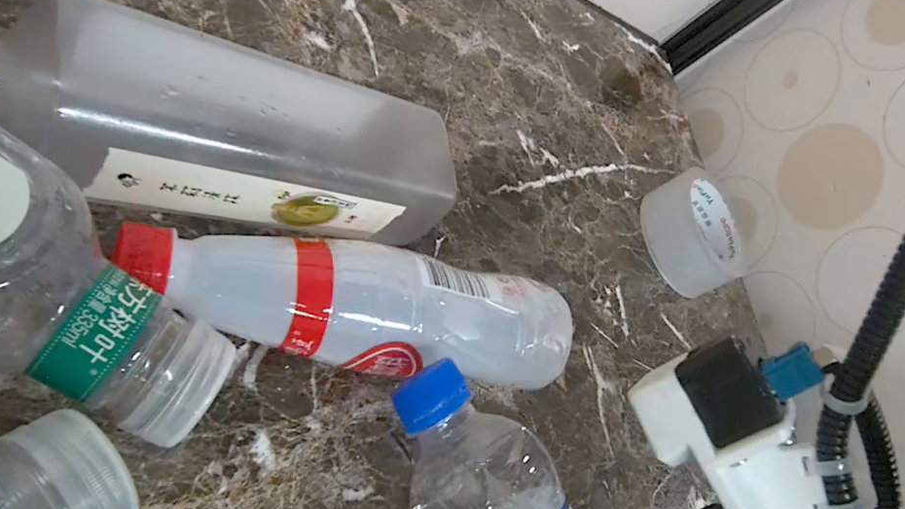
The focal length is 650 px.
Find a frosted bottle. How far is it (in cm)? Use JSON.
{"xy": [176, 122], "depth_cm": 23.3}
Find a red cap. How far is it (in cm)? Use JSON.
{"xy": [143, 247], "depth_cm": 23.4}
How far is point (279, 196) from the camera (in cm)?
27.0
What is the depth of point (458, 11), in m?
0.48
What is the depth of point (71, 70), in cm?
21.3
